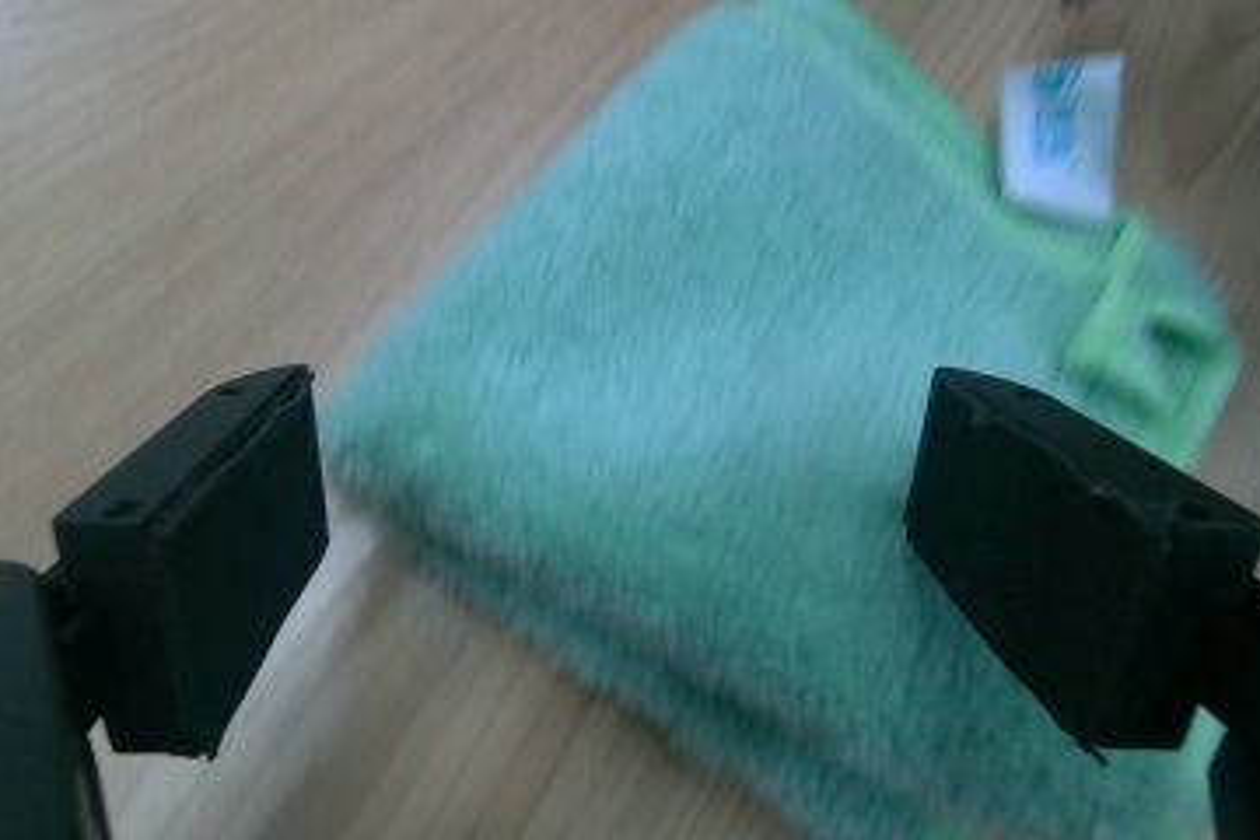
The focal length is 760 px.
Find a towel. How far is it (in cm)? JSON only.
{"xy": [624, 421], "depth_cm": 12.2}
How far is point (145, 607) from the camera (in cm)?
6.6
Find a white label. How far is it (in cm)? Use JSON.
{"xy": [1062, 96], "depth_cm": 16.3}
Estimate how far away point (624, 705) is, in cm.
12.9
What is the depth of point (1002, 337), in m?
0.14
